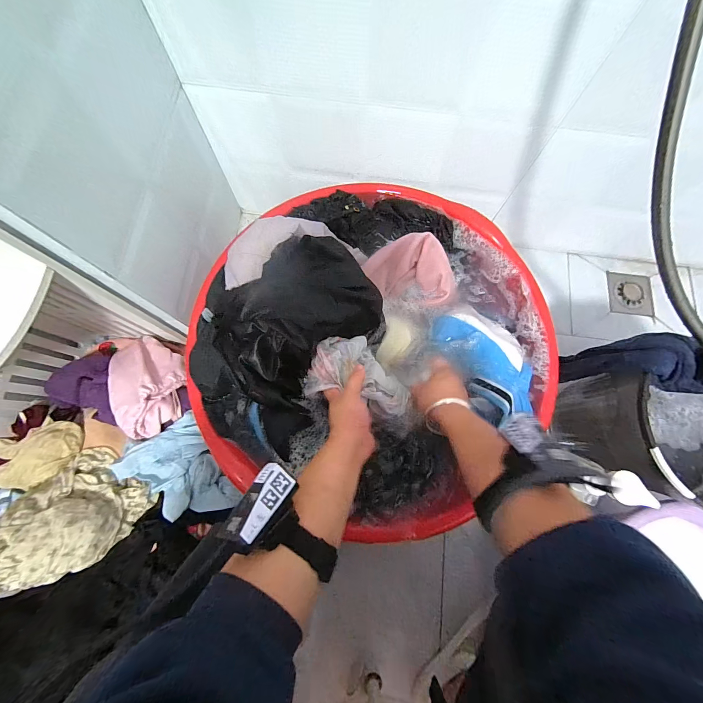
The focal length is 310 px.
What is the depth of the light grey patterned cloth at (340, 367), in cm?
45.7
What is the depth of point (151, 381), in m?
0.515
